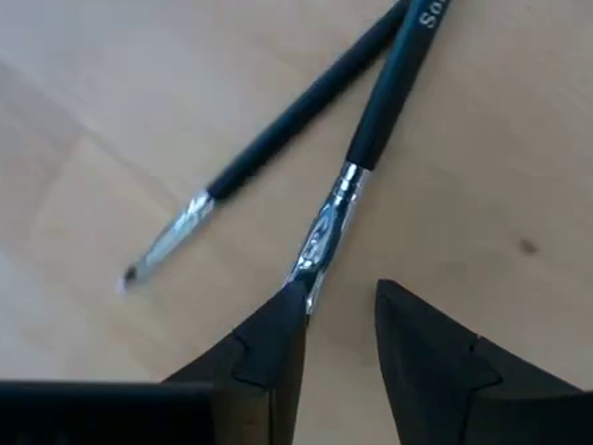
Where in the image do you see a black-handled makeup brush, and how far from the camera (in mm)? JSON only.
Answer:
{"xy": [371, 131], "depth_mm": 114}

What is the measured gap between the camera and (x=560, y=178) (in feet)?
0.357

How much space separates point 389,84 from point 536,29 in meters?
0.039

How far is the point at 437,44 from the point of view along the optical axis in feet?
0.368

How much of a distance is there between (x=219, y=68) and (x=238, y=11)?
16 millimetres

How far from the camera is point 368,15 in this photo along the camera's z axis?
114 millimetres

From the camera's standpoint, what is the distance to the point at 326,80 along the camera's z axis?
0.379 ft

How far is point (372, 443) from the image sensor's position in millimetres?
124

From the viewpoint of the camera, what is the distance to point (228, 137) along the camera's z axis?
12.4 centimetres

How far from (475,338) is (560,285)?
2.10 inches

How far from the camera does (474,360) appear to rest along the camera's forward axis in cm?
6.5

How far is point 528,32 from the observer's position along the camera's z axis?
0.353ft

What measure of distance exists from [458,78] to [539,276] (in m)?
0.056

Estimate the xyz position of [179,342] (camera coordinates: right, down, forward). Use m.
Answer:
(-0.036, 0.037, 0.132)

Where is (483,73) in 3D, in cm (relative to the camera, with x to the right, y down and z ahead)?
(4.9, -3.9, 11.0)
